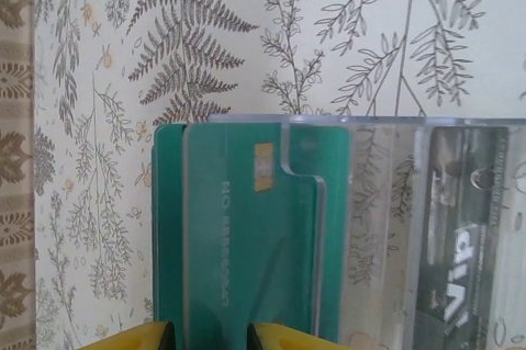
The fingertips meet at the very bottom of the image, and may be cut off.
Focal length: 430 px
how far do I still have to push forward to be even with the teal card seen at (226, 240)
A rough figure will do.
Around 1 centimetre

